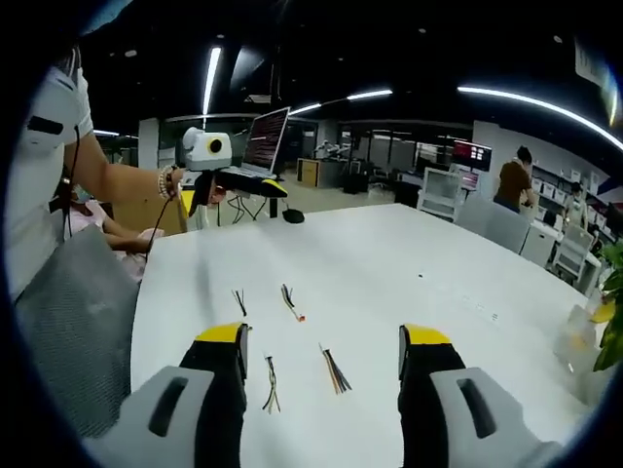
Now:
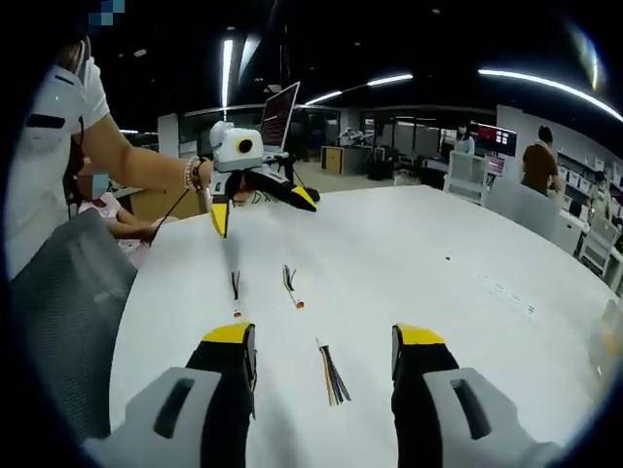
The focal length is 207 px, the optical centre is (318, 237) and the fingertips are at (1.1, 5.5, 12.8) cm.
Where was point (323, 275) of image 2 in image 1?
[317, 291]
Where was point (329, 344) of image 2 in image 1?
[330, 348]
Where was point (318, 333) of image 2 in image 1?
[321, 340]
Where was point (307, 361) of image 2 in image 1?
[311, 363]
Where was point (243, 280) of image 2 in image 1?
[246, 297]
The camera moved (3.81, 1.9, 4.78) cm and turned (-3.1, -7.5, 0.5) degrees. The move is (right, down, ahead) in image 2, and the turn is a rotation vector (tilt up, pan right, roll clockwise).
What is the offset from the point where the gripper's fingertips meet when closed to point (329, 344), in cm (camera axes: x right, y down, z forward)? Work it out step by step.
In image 1: (330, 348)
Lens distortion: small
Corrected for the turn = (330, 348) rotated by (3.1, 7.5, -0.5) degrees = (358, 335)
Shift in x = 358 − 329 = 29 px
Pixels from centre = 358 − 318 = 40 px
Depth = (focal length × move right − pixels from centre × move ahead) / shift = (207 × 3.81 − 40 × 4.78) / 29 = (788.67 − 191.2) / 29 = 597.47 / 29 = 20.6 cm
Right of the camera ≈ 1.2 cm
Down from the camera ≈ 11.8 cm
Offset = (right, down, depth) − fingertips = (1.2, 11.8, 20.6) − (1.1, 5.5, 12.8) = (0.1, 6.3, 7.8) cm
Between the fingers? no
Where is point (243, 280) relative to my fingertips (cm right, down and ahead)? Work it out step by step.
In image 1: (246, 297)
Lens distortion: small
Corrected for the turn = (246, 297) rotated by (3.1, 7.5, -0.5) degrees = (276, 284)
Shift in x = 276 − 243 = 33 px
Pixels from centre = 276 − 318 = -42 px
Depth = (focal length × move right − pixels from centre × move ahead) / shift = (207 × 3.81 − (-42) × 4.78) / 33 = (788.67 − (-200.76)) / 33 = 989.43 / 33 = 30.0 cm
Right of the camera ≈ -11.6 cm
Down from the camera ≈ 6.6 cm
Offset = (right, down, depth) − fingertips = (-11.6, 6.6, 30.0) − (1.1, 5.5, 12.8) = (-12.7, 1.1, 17.2) cm
Between the fingers? no
